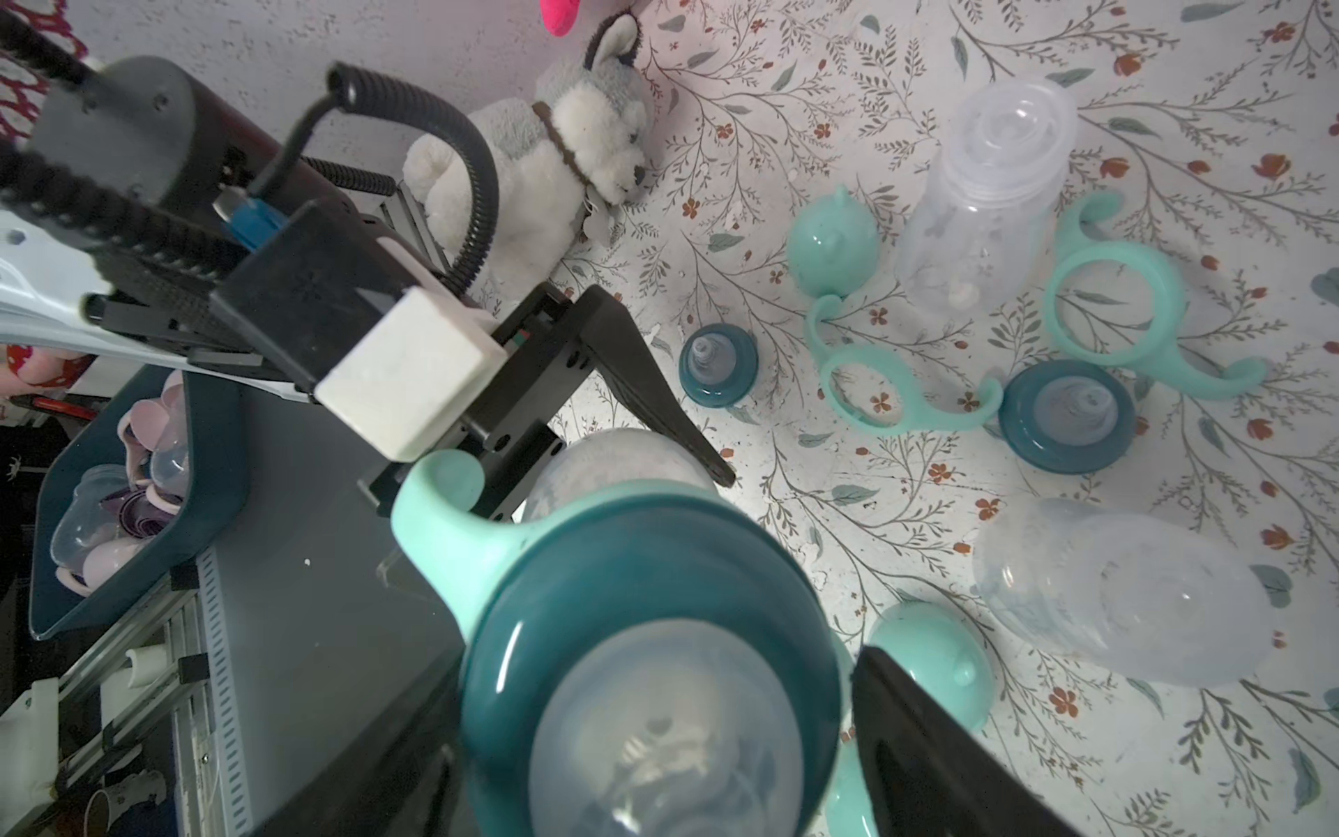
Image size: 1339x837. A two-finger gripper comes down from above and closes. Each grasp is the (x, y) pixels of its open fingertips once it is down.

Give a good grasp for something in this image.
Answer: [[867, 400], [898, 352]]

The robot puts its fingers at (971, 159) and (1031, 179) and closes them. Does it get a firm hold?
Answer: No

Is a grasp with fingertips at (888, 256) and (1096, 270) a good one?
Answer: No

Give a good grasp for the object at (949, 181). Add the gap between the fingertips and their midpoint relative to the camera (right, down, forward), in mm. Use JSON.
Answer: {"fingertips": [[908, 171], [1087, 197]], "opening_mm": 80, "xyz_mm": [167, -108, 239]}

